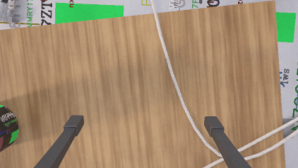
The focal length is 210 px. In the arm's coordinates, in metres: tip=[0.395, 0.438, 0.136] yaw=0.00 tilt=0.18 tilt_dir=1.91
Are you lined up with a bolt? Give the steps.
Bolt: at (3, 7)
Where the gripper would land: (148, 96)
Error right in the picture ≈ -0.157 m
Error up in the picture ≈ 0.094 m
Picture right, in the arm's axes = (cos(yaw), sin(yaw)) = (cos(0.00), sin(0.00)) = (1.000, 0.000)
Picture up, in the arm's axes = (-sin(yaw), cos(yaw)) = (0.000, 1.000)
Move = error right · picture right + error up · picture up = -0.157 · (1.000, 0.000) + 0.094 · (0.000, 1.000) = (-0.157, 0.094) m
Target = tip + move = (0.395, 0.438) + (-0.157, 0.094) = (0.238, 0.532) m
Length of the move = √((-0.157)² + 0.094²) = 0.183 m
Lined up (within 0.02 m)? 0.183 ≥ 0.02, so no
